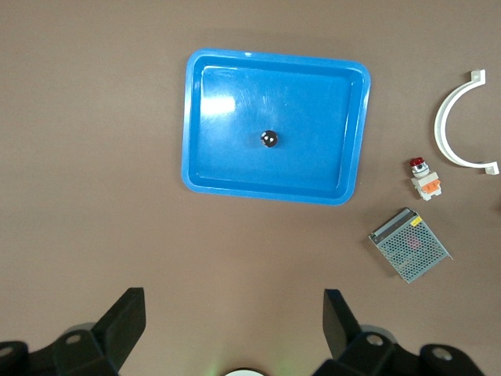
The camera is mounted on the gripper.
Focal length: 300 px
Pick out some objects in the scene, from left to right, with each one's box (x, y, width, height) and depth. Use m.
blue plastic tray: [182, 49, 188, 156]; 0.587 m
metal power supply: [369, 208, 83, 75]; 0.588 m
white curved handle: [434, 70, 65, 105]; 0.542 m

